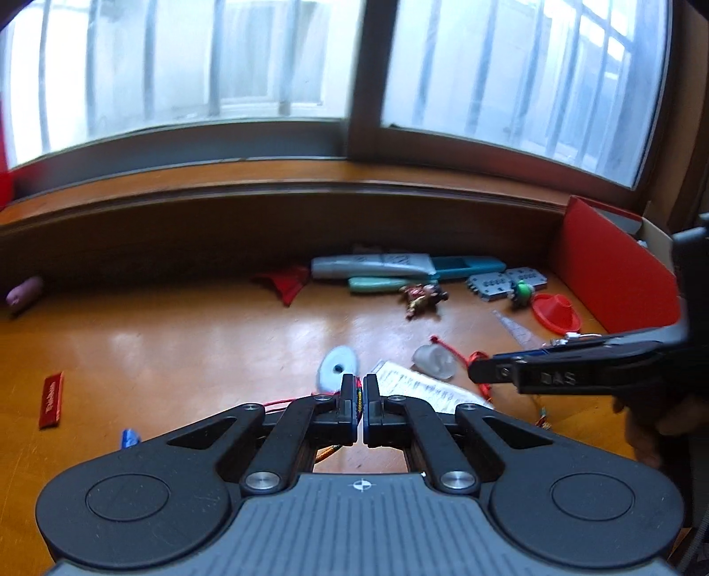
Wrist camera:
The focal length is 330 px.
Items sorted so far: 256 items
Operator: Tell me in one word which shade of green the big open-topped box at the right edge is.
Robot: Red
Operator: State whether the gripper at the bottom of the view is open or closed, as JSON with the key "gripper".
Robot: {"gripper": "closed"}
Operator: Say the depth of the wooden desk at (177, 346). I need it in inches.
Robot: Approximately 10.1 inches.
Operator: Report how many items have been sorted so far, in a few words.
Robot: 256 items
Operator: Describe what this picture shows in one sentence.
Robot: A gripper reaches over a wooden surface by a window, with assorted small items such as tubes, a red cone-like piece and a small packet scattered on it, and another black gripper coming in from the right.
